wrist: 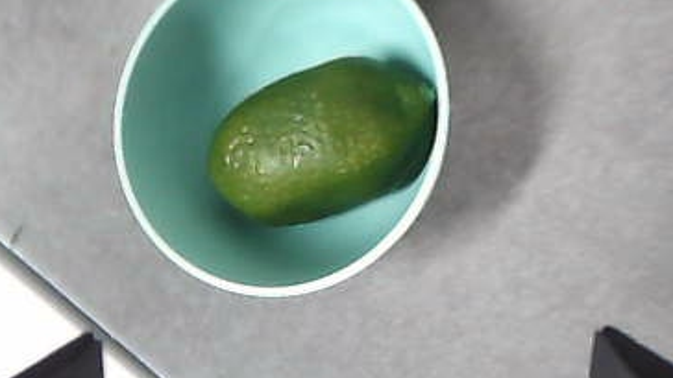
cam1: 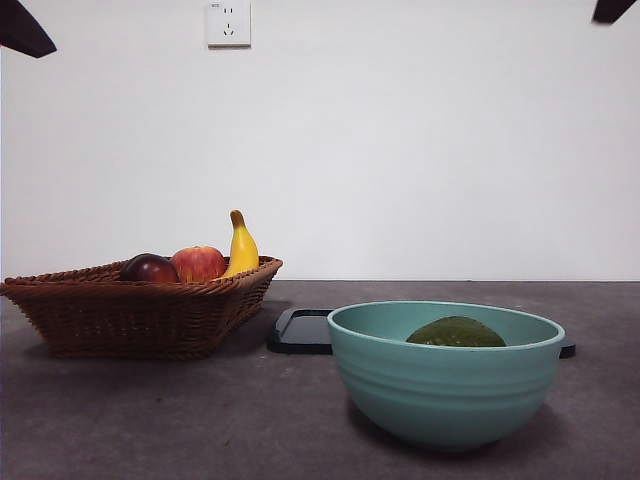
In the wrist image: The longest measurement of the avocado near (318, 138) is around 8.3 cm.
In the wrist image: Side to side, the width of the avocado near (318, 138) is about 4.9 cm.
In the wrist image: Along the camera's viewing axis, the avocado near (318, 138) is 26.9 cm out.
